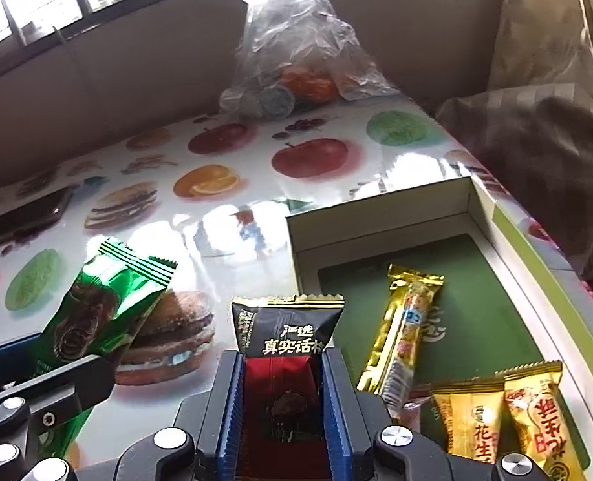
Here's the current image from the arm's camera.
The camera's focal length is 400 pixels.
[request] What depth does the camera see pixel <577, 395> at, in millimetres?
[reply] 170 millimetres
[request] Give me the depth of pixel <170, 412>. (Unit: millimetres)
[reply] 220 millimetres
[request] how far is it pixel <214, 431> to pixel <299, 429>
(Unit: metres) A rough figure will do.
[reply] 0.04 metres
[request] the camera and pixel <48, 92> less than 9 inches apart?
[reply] No
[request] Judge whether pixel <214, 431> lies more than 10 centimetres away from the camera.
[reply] No
